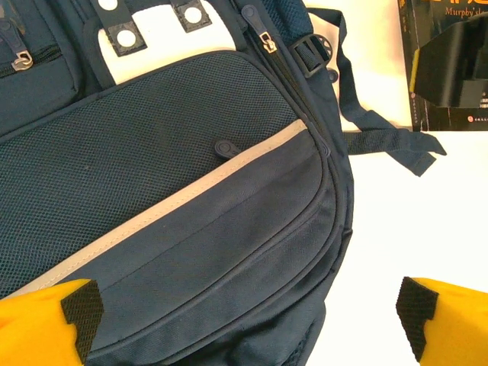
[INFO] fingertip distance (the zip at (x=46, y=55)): 22.7 cm.
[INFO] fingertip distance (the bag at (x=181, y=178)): 12.2 cm.
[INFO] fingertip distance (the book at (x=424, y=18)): 37.4 cm.
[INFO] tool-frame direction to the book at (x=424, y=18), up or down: Up.
